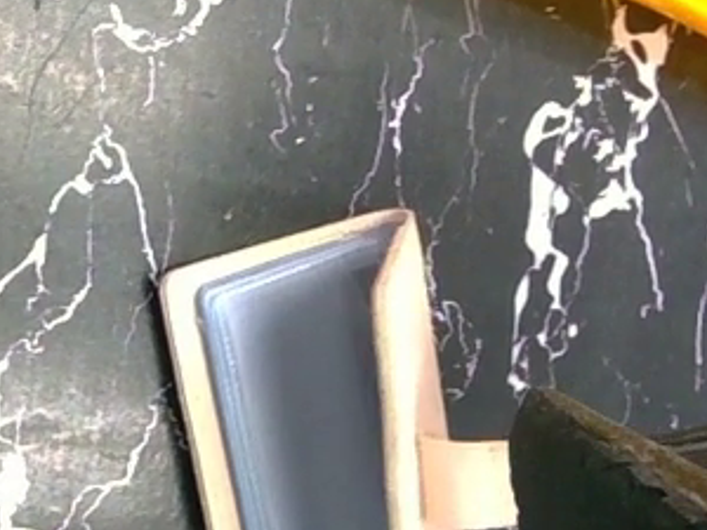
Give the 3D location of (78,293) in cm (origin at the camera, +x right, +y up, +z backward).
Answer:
(-6.7, -0.7, -24.2)

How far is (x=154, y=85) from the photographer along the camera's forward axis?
0.249 meters

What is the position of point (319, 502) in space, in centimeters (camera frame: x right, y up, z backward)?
(-1.0, -6.7, -28.9)

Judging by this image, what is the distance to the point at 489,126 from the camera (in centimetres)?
31.6

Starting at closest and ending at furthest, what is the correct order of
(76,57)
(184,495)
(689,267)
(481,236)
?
(76,57), (184,495), (481,236), (689,267)

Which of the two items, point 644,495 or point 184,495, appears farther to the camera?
point 184,495

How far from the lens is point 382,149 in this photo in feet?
0.960

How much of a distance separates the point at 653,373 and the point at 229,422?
0.172m

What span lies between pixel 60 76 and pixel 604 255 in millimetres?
195

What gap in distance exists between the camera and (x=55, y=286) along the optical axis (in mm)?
239

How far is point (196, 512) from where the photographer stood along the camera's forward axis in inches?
10.54

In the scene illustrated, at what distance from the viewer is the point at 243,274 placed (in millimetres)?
268

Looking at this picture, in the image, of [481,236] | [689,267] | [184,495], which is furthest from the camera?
[689,267]

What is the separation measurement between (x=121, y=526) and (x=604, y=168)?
0.639 ft

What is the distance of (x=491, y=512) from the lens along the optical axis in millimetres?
244

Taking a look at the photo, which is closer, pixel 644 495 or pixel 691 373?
pixel 644 495

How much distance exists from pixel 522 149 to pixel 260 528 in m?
0.140

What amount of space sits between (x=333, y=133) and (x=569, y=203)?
9.5 cm

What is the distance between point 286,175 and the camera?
0.901ft

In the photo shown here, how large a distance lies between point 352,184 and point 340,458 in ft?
0.255

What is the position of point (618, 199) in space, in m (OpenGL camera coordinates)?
(0.087, 0.022, -0.353)

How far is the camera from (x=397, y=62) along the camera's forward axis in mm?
293

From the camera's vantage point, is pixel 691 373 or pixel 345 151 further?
pixel 691 373
